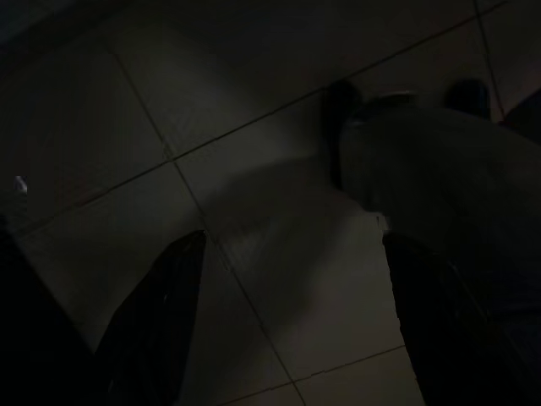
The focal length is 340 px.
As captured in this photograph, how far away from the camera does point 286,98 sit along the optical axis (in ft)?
1.818

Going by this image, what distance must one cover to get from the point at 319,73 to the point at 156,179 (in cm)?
33.5

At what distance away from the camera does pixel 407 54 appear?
526 mm

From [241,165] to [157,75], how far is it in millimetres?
204

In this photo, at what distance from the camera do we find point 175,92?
0.568 metres

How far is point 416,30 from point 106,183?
0.586 metres

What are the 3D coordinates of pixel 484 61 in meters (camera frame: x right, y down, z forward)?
(0.333, -0.221, 0.520)

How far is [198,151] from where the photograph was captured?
0.590 meters

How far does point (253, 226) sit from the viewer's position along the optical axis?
62.6 cm

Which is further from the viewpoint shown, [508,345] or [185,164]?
[185,164]

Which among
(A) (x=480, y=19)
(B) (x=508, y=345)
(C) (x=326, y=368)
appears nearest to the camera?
(B) (x=508, y=345)

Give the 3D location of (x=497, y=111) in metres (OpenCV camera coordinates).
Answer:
(0.366, -0.149, 0.539)

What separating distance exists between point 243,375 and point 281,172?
478 millimetres

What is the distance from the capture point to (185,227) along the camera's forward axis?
63.1cm

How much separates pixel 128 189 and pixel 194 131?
0.551 ft

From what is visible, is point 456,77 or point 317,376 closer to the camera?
point 456,77

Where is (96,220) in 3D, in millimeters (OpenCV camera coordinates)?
(-335, 32, 647)

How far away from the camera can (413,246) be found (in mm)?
92

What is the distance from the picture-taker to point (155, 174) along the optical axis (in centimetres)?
60.8

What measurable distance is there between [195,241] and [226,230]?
1.756 ft

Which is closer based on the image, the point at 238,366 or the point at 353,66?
the point at 353,66

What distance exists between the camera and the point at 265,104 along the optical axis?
560 mm

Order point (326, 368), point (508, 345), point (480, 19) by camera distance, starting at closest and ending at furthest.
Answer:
point (508, 345), point (480, 19), point (326, 368)
